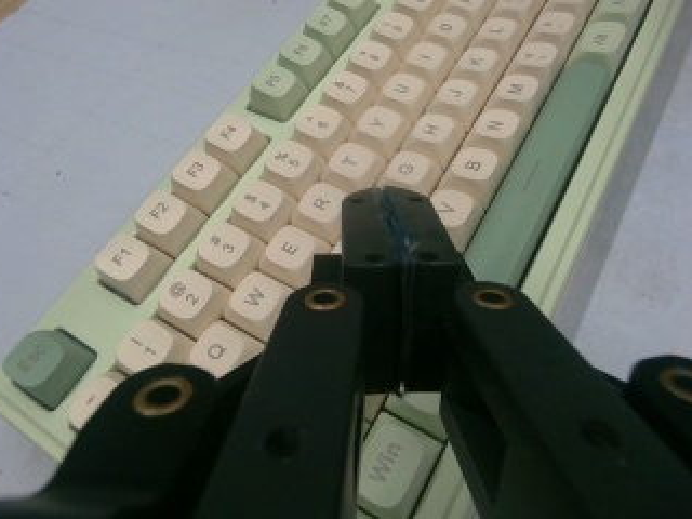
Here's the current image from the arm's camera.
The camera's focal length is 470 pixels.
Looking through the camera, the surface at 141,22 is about 0.300 m away.
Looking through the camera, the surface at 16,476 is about 0.160 m away.
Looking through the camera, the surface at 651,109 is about 0.183 m away.
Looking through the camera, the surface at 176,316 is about 0.139 m away.
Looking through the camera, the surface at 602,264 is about 0.155 m away.
